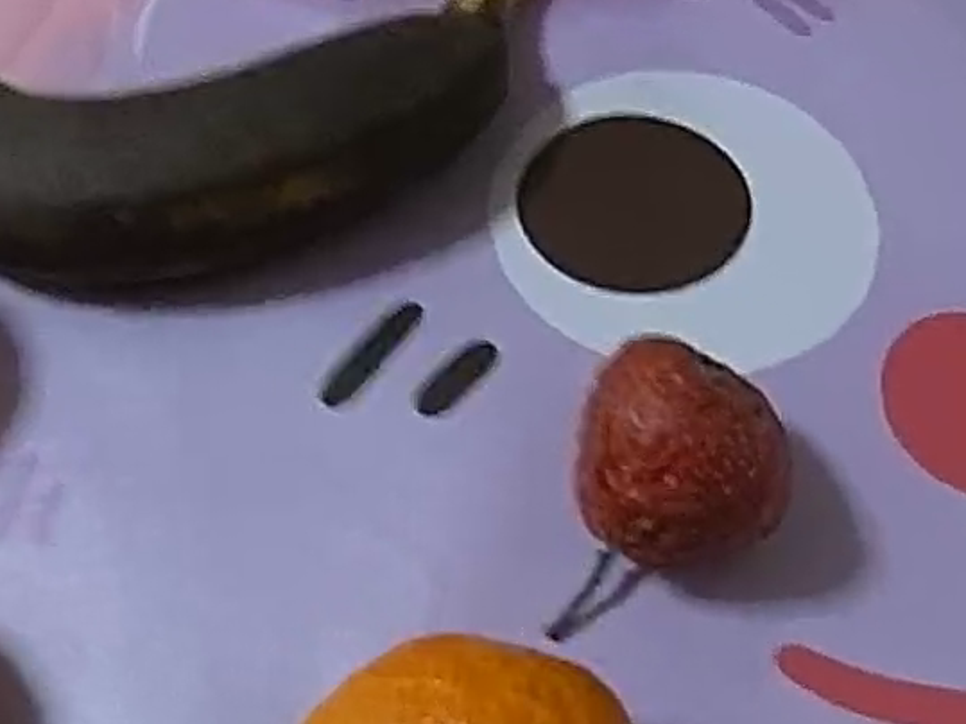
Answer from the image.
On the screen, to get to the blackened banana, which vertical direction does the red strawberry @ column 674, row 456 need to take?
Answer:
Up.
Is the blackened banana positioned on the right or on the left of the red strawberry @ column 674, row 456, as seen in the image?
Answer:
Left.
Is the red strawberry @ column 674, row 456 narrow enough for a parallel gripper with a 0.04 m stroke?
Answer:
Yes.
